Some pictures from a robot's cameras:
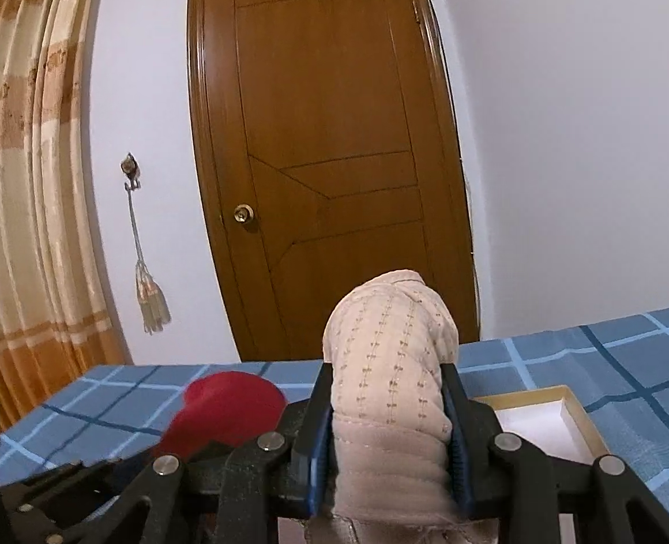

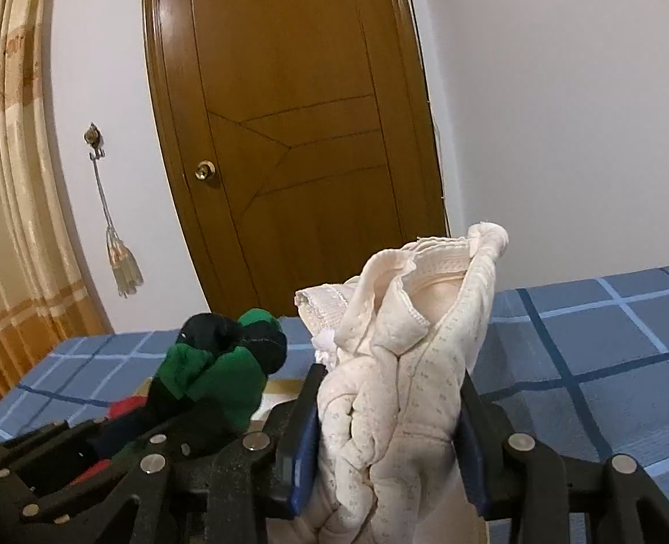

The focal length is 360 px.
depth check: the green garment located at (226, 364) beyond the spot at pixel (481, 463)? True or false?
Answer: True
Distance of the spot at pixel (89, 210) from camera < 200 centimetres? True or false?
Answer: True
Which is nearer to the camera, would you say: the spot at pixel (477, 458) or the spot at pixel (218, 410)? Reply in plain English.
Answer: The spot at pixel (477, 458), I think.
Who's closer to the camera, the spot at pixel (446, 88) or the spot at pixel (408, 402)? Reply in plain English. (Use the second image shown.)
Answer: The spot at pixel (408, 402), by the look of it.
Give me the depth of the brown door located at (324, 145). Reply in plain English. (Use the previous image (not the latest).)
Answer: Roughly 110 centimetres from the viewpoint.
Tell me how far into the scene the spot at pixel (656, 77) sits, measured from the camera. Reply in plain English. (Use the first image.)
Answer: About 37 centimetres.
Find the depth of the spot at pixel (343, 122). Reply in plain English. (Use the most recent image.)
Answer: About 107 centimetres from the camera.
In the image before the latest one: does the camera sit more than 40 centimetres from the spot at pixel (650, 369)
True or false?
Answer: False
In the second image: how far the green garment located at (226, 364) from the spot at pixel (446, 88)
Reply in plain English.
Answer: Estimated: 117 centimetres.
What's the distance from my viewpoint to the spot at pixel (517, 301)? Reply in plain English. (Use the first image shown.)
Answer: 108 centimetres from the camera.
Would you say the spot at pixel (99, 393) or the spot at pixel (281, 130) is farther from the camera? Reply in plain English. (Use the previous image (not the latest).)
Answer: The spot at pixel (281, 130) is more distant.
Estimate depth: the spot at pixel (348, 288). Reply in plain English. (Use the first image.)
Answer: Around 119 centimetres.
